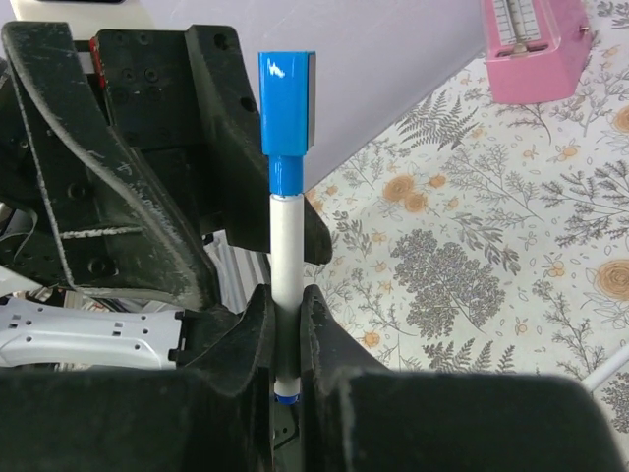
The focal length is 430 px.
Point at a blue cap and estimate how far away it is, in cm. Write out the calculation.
Pixel: (285, 68)
Endpoints: (286, 52), (286, 195)
Span in the image = 195 − 52 = 143 px
Real span ≈ 3.4 cm
Distance from the camera = focal length × real span / span in the image = 430 × 3.4 / 143 = 10.2 cm
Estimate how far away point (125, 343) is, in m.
0.452
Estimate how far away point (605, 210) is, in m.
0.408
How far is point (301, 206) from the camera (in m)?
0.115
